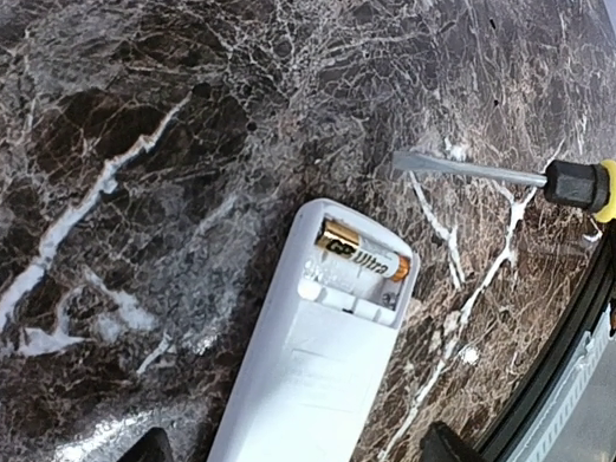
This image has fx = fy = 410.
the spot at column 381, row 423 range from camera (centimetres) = 17.1
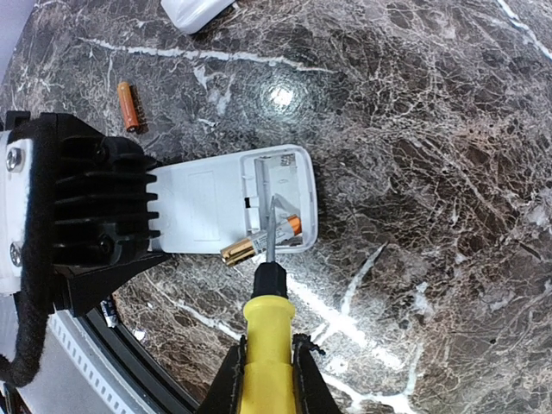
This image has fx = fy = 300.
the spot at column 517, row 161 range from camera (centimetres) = 11.3
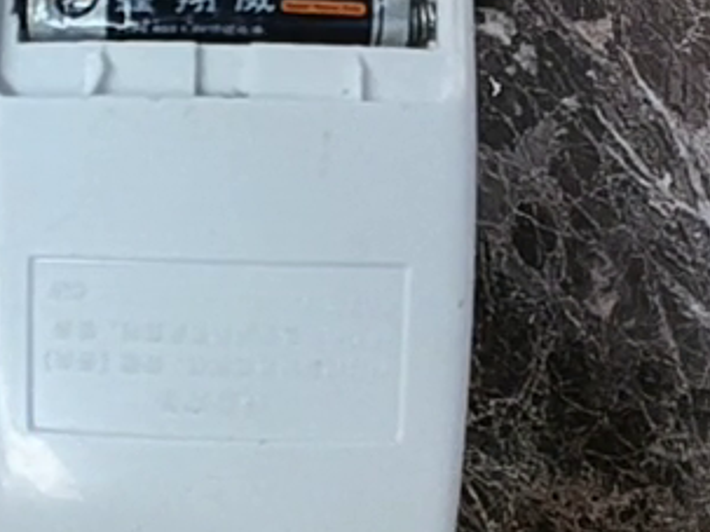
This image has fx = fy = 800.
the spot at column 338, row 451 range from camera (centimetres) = 7.9
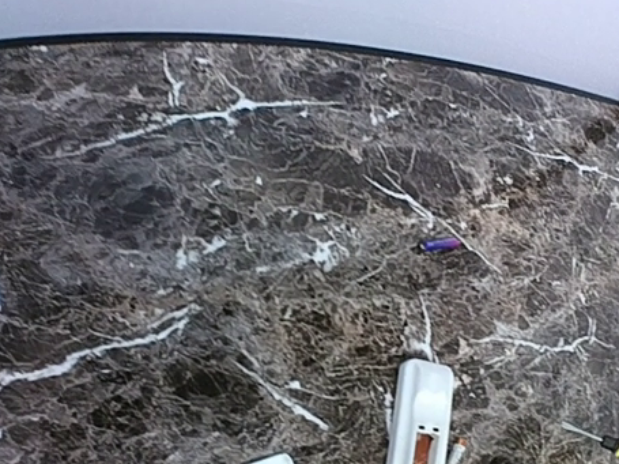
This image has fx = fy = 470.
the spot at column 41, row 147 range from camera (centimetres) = 34.5
